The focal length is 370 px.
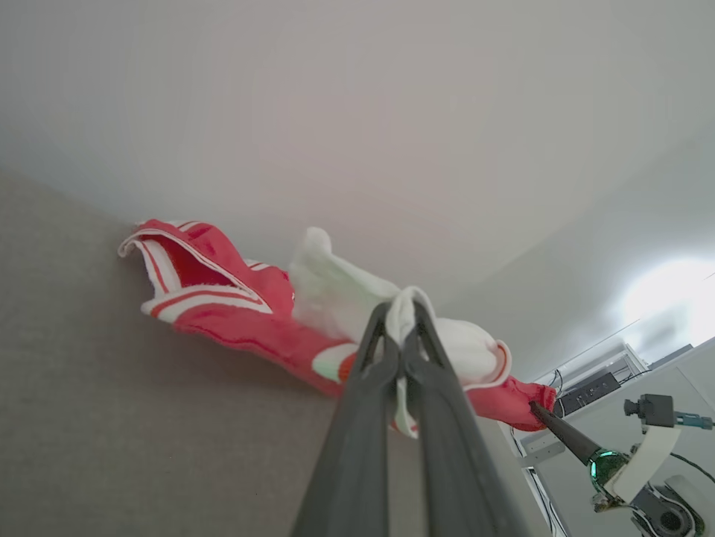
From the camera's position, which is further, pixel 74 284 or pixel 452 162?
pixel 452 162

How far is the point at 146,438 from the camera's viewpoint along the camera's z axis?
0.212 meters

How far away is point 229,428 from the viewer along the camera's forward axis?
0.250 m

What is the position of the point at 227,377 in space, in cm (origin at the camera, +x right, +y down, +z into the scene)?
(-9.2, 7.7, 27.8)

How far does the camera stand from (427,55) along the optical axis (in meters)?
0.363

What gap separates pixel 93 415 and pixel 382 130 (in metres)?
0.359

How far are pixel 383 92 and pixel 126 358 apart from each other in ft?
1.082

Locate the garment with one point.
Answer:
(239, 321)

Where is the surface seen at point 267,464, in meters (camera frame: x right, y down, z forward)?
(-0.058, 0.128, 0.252)

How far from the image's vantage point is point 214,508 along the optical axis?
212 mm

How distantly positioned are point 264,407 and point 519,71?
426 mm

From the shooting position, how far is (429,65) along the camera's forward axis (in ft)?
1.219

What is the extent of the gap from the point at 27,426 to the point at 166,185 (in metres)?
0.293

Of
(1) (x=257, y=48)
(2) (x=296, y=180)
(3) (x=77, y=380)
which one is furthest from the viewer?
(2) (x=296, y=180)

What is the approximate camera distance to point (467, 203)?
20.45 inches

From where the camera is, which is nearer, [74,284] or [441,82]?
[74,284]

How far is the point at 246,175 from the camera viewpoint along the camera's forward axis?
0.429 m

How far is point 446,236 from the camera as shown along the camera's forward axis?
560mm
